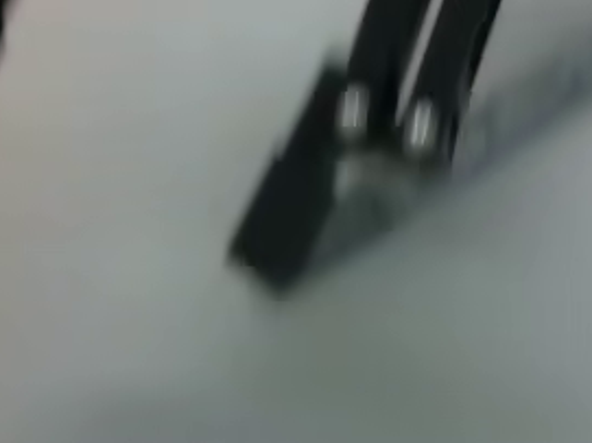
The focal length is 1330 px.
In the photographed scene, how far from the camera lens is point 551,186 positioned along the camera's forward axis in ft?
1.057

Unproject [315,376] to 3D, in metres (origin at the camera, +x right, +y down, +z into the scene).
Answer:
(0.005, 0.036, 0.306)

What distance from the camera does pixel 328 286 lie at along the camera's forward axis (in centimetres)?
31.4

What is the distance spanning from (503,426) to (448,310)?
0.029 m

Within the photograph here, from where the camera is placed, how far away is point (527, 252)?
31.6 cm

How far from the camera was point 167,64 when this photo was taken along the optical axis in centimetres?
34.0

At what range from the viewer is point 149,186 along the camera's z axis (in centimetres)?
32.7

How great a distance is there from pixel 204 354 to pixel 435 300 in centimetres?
5.5

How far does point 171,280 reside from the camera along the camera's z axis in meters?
0.317

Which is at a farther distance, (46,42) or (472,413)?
(46,42)

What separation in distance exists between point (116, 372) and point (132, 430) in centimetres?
1.5

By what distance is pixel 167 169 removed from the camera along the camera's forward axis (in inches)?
12.93

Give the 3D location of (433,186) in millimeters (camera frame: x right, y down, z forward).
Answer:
(33, -8, 324)

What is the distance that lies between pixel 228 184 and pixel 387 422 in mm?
71

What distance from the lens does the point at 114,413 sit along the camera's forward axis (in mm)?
304

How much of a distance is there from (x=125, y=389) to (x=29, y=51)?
0.096 m

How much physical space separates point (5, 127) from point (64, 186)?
0.077ft

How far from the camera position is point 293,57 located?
0.340 metres

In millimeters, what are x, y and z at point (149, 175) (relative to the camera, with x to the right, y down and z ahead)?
(-36, -11, 328)
